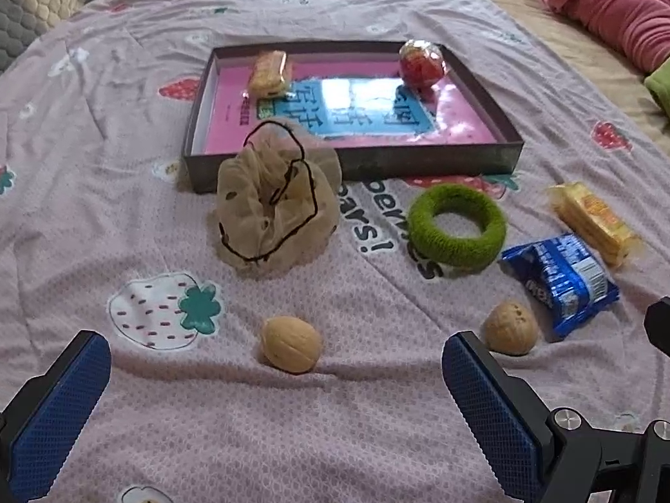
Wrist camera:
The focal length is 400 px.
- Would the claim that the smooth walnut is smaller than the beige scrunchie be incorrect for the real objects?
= no
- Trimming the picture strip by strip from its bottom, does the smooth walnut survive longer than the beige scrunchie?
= no
